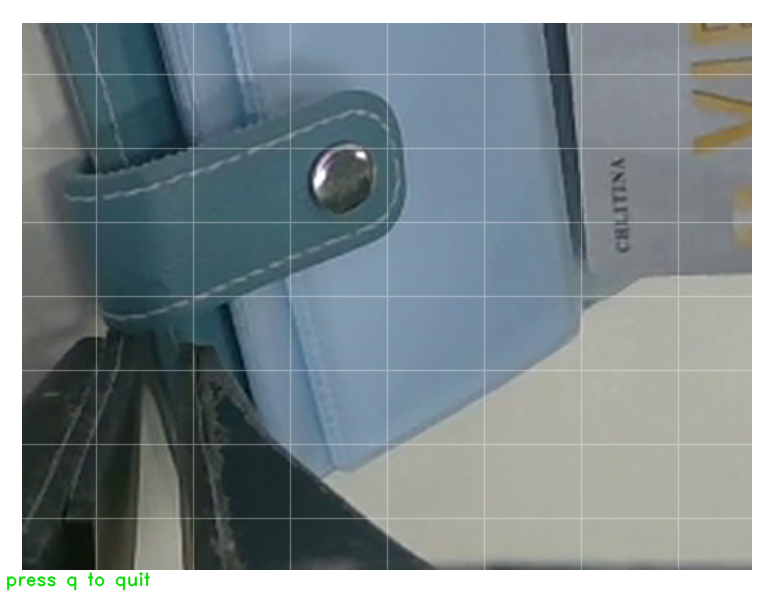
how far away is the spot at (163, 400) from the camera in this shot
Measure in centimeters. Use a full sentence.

From the viewpoint of this photo, the spot at (163, 400) is 15.0 cm away.

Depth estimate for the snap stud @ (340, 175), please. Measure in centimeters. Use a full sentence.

The snap stud @ (340, 175) has a depth from the camera of 14.4 cm.

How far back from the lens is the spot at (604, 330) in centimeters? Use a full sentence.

Seen from the camera, the spot at (604, 330) lies at a depth of 22.5 cm.

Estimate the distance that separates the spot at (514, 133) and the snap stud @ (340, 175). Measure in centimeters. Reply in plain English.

Straight-line distance, the spot at (514, 133) to the snap stud @ (340, 175): 4.2 cm.

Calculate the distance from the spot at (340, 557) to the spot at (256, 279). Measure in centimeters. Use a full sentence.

The actual distance between the spot at (340, 557) and the spot at (256, 279) is close to 6.7 cm.

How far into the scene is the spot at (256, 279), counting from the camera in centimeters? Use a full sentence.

Measured from the camera, the spot at (256, 279) is 14.1 cm away.

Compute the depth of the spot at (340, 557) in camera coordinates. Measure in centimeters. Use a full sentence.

The z-distance from the camera to the spot at (340, 557) is 7.9 cm.

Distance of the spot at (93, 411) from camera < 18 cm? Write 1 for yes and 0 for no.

1

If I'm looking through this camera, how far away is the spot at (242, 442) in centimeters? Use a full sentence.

Judging by eye, the spot at (242, 442) is 10.2 cm from the camera.

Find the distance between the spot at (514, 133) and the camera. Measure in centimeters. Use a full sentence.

The scene depth at the spot at (514, 133) is 17.6 cm.

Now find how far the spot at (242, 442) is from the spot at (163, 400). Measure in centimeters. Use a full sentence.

Taking depth into account, the spot at (163, 400) and the spot at (242, 442) are 5.0 cm apart.

